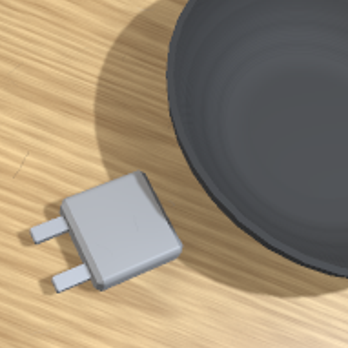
1. how far away is pixel [248, 146] from the camera in this shot
[A] 58.8 cm
[B] 32.2 cm
[C] 107.3 cm
B
2. Which one is farther, camera-wise: the bowl at [347, 113] or the charger at [113, 232]?
[A] the bowl
[B] the charger
A
3. closer to camera: pixel [234, 4] or pixel [60, 230]?
[A] pixel [60, 230]
[B] pixel [234, 4]
A
4. Pixel [181, 308]: more than 10 cm from the lens or not?
[A] No
[B] Yes
B
